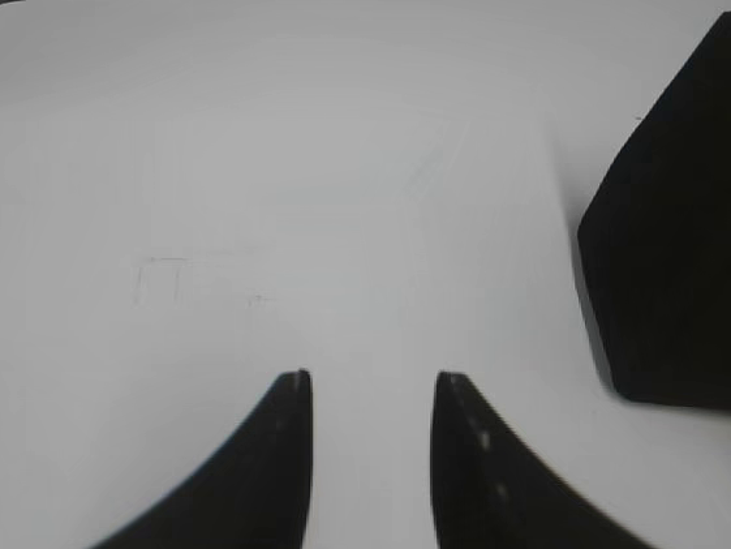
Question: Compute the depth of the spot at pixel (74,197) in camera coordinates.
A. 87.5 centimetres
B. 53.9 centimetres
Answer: B. 53.9 centimetres

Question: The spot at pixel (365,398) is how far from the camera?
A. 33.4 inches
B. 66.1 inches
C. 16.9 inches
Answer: C. 16.9 inches

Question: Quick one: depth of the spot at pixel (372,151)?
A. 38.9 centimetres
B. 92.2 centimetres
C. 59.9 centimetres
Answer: C. 59.9 centimetres

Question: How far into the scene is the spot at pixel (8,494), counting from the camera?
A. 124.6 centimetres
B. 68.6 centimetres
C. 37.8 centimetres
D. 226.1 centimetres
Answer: C. 37.8 centimetres

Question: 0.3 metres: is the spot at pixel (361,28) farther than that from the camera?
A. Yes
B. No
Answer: A. Yes

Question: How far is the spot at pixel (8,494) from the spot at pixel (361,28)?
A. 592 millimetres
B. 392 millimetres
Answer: A. 592 millimetres

